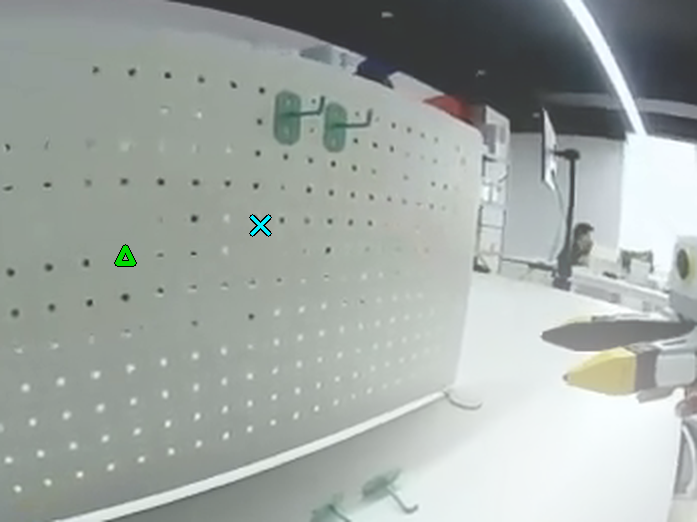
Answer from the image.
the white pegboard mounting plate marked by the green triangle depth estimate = 10.0 inches
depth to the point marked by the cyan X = 12.9 inches
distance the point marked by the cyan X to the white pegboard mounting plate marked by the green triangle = 4.3 inches
